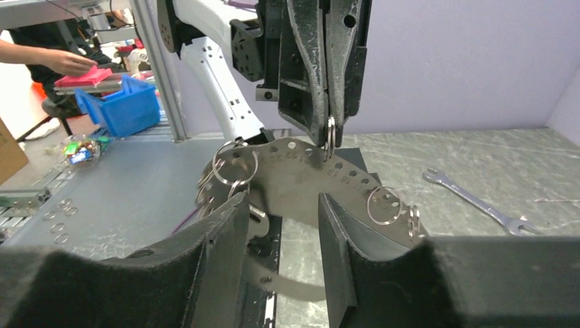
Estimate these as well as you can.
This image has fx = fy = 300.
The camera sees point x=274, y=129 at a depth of 83.9 cm.
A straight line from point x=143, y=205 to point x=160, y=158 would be 17.7 cm long.
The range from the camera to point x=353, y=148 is 69.7 cm.
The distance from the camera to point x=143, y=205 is 59.6 cm.
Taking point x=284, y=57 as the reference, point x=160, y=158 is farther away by 54.2 cm.
